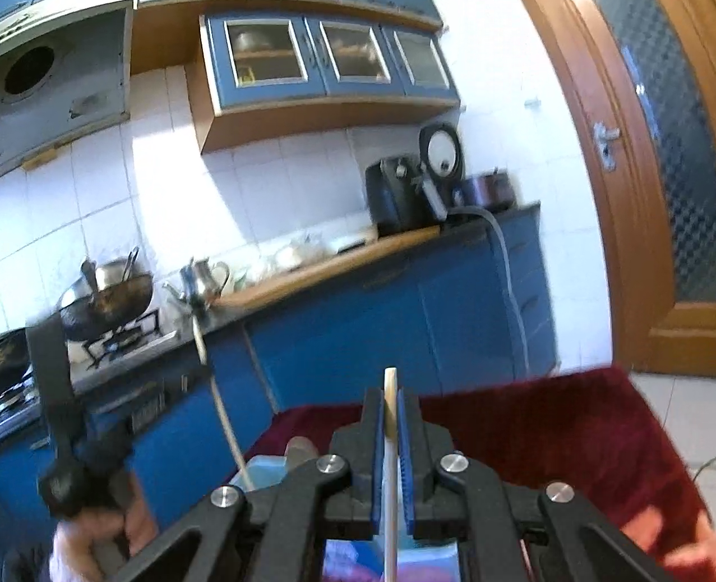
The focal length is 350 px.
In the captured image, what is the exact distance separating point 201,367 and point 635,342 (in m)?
1.49

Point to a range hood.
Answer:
[32, 87]

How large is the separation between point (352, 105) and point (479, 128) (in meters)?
0.62

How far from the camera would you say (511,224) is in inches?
46.99

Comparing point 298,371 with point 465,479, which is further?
point 298,371

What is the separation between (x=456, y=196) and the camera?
130.7 centimetres

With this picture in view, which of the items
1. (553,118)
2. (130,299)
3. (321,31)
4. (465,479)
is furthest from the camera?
(553,118)

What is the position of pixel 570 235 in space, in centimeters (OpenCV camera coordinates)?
(86.4, -24.1, 120.6)

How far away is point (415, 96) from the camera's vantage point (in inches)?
47.38

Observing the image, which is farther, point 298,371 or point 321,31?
point 321,31

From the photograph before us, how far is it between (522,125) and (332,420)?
133.6 cm

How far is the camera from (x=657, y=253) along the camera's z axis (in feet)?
2.93

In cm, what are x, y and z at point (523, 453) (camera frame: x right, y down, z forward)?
(17.8, 17.6, 31.2)

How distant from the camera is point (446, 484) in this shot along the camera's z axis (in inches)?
2.74

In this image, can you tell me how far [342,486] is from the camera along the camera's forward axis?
7.2 centimetres

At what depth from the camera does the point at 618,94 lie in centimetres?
80.4

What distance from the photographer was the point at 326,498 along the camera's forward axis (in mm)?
68

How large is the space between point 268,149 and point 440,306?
859mm
